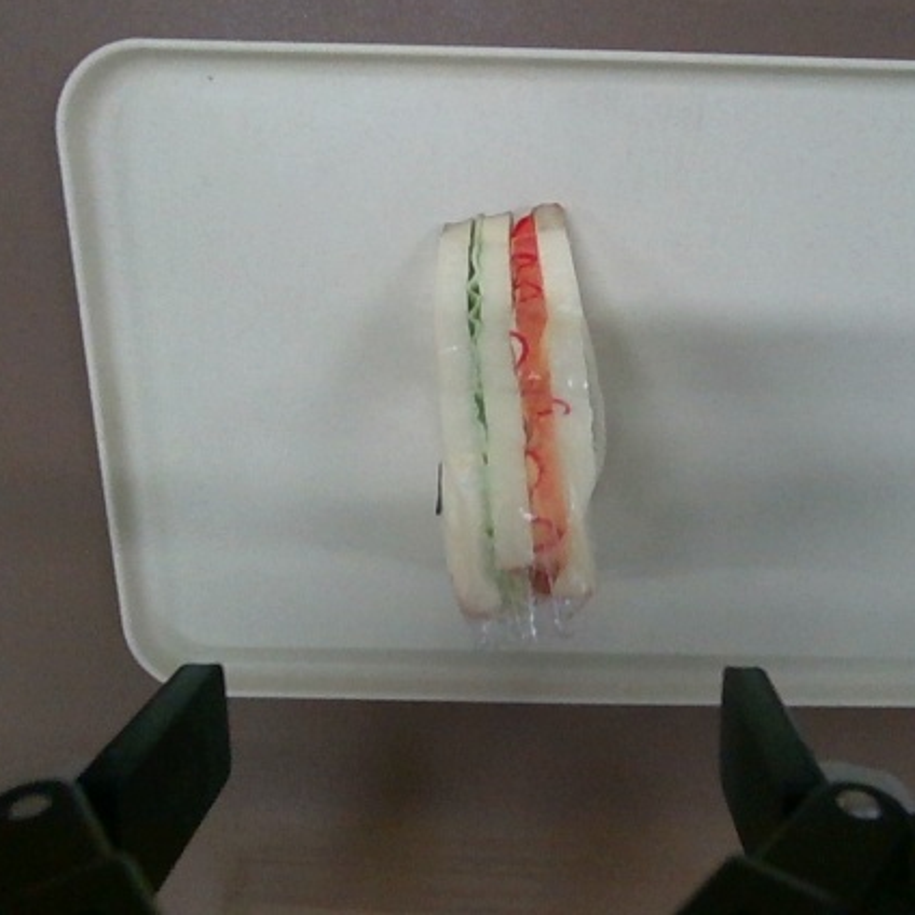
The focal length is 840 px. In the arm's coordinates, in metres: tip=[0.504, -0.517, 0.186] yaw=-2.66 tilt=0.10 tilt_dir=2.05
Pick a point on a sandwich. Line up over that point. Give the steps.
Sandwich: pixel (519, 421)
Spot straight below the gripper: (500, 500)
Offset right in the image ≈ 0.006 m
Offset up in the image ≈ 0.020 m
Image right, in the arm's axes = (cos(yaw), sin(yaw)) = (cos(-2.66), sin(-2.66)) = (-0.886, -0.463)
Image up, in the arm's axes = (-sin(yaw), cos(yaw)) = (0.463, -0.886)
Move = offset right * image right + offset up * image up = 0.006 * (-0.886, -0.463) + 0.020 * (0.463, -0.886) = (0.004, -0.020) m
New position = tip + move = (0.504, -0.517) + (0.004, -0.020) = (0.508, -0.537) m
Distance to move = sqrt(0.004^2 + (-0.020)^2) = 0.02040 m
Lined up before the move (within 0.02 m)? 0.02040 >= 0.02, so no
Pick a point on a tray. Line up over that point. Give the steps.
Tray: pixel (821, 160)
Spot straight below the gripper: (500, 500)
Offset right in the image ≈ 0.118 m
Offset up in the image ≈ 0.099 m
Image right, in the arm's axes = (cos(yaw), sin(yaw)) = (cos(-2.66), sin(-2.66)) = (-0.886, -0.463)
Image up, in the arm's axes = (-sin(yaw), cos(yaw)) = (0.463, -0.886)
Move = offset right * image right + offset up * image up = 0.118 * (-0.886, -0.463) + 0.099 * (0.463, -0.886) = (-0.059, -0.142) m
New position = tip + move = (0.504, -0.517) + (-0.059, -0.142) = (0.445, -0.659) m
Distance to move = sqrt((-0.059)^2 + (-0.142)^2) = 0.154 m
Lined up before the move (within 0.02 m)? 0.154 >= 0.02, so no
